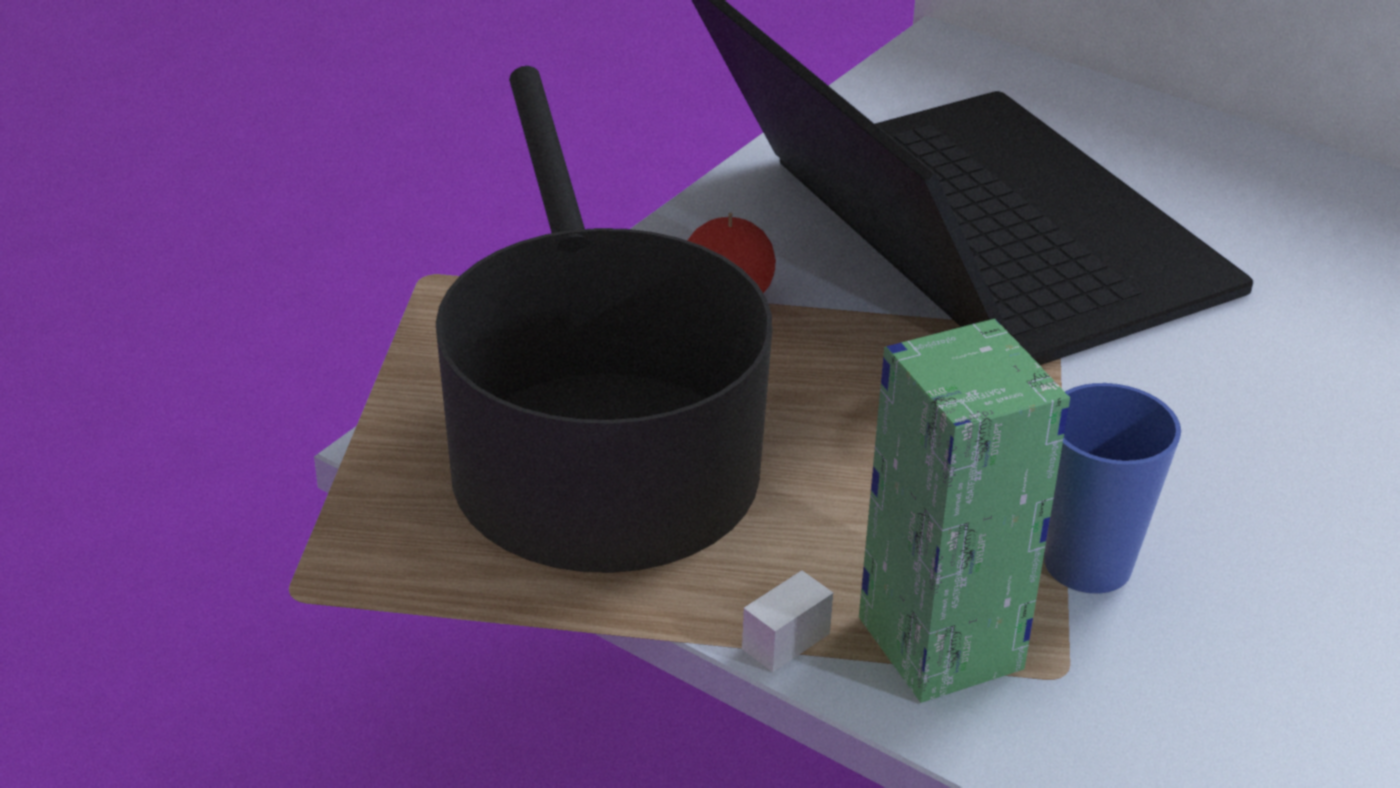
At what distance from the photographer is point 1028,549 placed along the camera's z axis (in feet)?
3.514

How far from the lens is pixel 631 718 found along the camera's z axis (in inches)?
78.51

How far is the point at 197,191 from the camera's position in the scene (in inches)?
108.41

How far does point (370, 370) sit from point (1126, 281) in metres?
1.235

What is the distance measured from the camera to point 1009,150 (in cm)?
156.5

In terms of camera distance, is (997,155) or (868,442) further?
(997,155)

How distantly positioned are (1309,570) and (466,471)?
0.507m

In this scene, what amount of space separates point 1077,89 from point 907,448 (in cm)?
71.3

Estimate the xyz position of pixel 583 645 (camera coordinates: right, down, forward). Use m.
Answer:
(-0.120, 0.259, 2.074)

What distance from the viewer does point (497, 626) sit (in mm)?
2093

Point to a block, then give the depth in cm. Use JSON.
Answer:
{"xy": [787, 621], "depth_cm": 111.4}

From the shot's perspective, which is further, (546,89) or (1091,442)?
(546,89)

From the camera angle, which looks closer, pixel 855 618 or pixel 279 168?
pixel 855 618

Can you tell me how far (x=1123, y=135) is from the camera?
161.2cm

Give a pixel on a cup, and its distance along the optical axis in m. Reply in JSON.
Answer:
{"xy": [1107, 490], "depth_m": 1.125}

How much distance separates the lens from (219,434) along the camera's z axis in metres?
2.335

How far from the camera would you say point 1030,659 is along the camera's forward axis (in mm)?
1139

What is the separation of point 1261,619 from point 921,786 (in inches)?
9.45

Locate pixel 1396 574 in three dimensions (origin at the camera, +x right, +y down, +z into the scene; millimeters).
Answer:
(417, 108, 1203)
